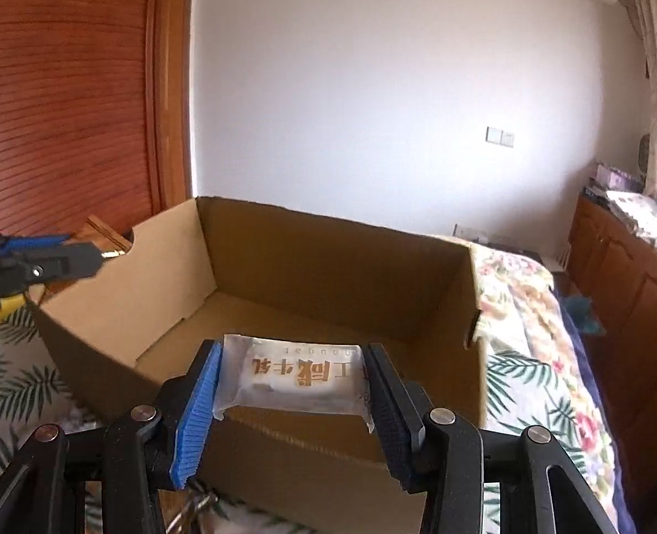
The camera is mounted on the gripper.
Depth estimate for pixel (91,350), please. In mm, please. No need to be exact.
Approximately 148 millimeters.
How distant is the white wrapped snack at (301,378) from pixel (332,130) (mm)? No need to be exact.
Approximately 1938 millimeters.
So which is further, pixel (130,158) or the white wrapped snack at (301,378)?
Pixel (130,158).
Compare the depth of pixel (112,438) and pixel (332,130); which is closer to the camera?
Pixel (112,438).
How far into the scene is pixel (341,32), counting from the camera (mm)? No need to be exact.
Approximately 1574 millimeters.
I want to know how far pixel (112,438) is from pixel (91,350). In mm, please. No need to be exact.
Approximately 120 millimeters.
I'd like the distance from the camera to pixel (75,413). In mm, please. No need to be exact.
Approximately 204 millimeters.
